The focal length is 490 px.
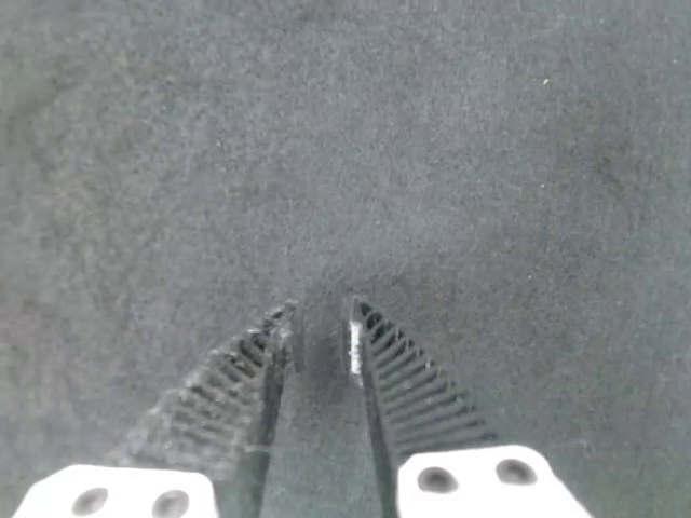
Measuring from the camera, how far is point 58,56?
131 millimetres

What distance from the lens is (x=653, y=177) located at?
0.156m

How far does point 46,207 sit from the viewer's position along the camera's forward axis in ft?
0.433

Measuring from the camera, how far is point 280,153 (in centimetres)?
14.0

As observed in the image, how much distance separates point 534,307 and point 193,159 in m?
0.111

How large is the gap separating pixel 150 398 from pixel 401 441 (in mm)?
82

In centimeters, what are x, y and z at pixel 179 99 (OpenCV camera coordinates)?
(-4.4, -4.2, 13.6)

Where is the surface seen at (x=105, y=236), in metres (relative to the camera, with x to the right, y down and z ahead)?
(-0.064, -0.004, 0.134)

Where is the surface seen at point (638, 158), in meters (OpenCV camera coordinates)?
(0.094, -0.030, 0.155)

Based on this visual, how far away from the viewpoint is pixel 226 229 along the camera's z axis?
139mm

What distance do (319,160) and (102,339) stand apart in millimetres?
78

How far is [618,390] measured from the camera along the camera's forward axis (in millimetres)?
157

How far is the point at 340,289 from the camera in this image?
0.144 m

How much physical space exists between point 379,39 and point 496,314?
8.9 centimetres

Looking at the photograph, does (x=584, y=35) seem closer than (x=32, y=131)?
No

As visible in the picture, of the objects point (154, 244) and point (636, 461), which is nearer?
point (154, 244)

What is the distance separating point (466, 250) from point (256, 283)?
0.209 ft

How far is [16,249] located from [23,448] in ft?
0.178

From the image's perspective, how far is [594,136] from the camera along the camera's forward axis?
0.153 m

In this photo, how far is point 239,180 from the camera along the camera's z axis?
0.455 ft

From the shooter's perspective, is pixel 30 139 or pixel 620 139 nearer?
pixel 30 139
